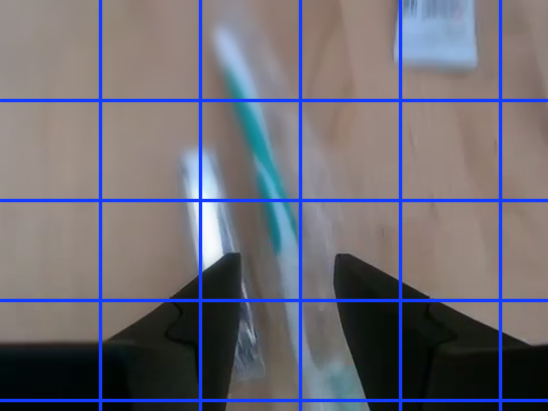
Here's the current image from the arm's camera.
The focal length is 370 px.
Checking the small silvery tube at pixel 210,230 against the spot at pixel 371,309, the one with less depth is the spot at pixel 371,309.
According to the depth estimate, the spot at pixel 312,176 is 0.148 meters from the camera.
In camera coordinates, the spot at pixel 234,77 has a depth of 0.145 meters.
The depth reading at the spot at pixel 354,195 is 0.150 meters.
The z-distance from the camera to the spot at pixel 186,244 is 0.133 meters.
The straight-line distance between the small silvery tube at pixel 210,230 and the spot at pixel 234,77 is 0.061 meters.
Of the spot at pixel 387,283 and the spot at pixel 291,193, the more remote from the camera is the spot at pixel 291,193.
